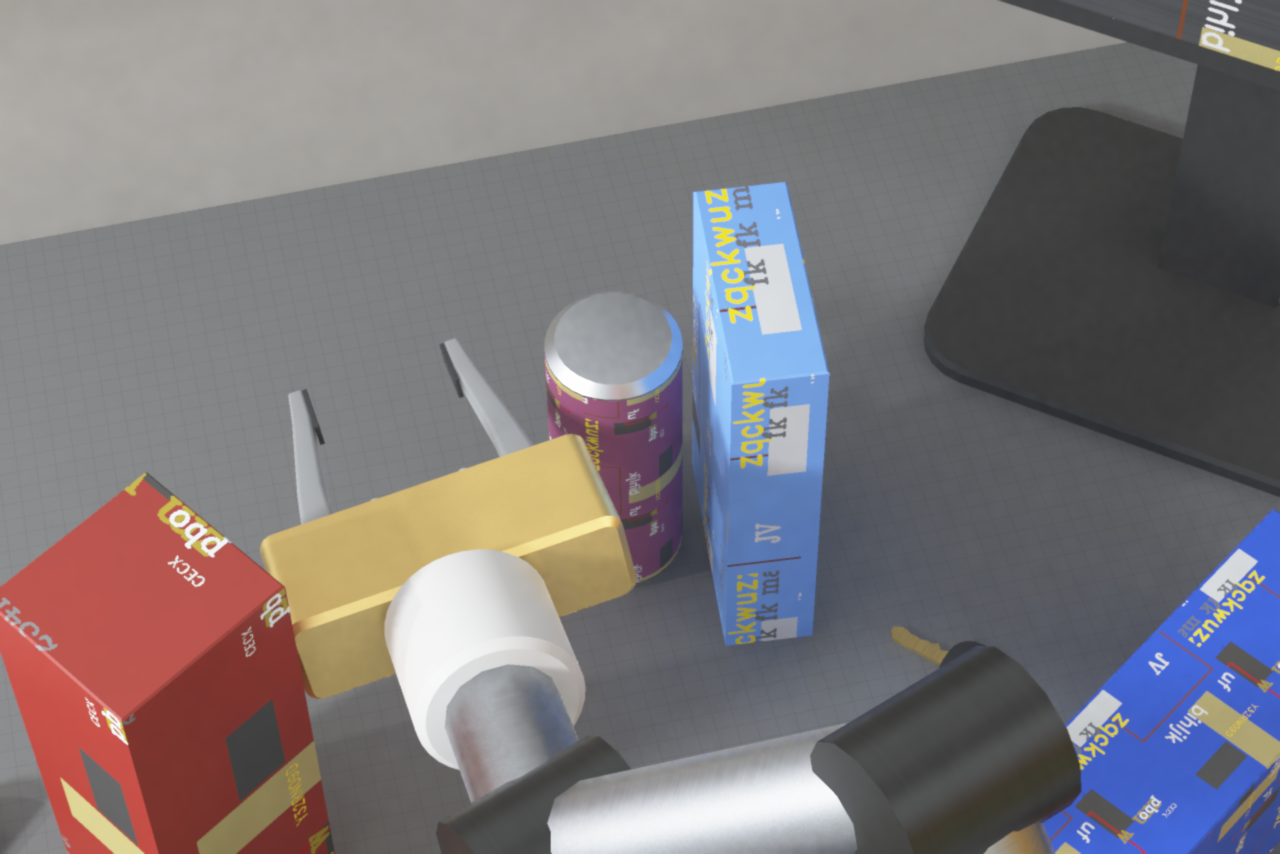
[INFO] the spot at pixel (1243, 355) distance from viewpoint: 130 centimetres
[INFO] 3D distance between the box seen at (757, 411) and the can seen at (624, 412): 7 centimetres
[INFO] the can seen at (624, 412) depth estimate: 115 centimetres
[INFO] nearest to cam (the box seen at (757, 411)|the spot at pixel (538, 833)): the spot at pixel (538, 833)
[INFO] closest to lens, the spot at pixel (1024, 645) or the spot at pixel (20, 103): the spot at pixel (1024, 645)
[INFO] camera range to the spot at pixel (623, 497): 119 centimetres
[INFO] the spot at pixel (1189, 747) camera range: 108 centimetres
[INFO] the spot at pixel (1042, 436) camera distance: 129 centimetres
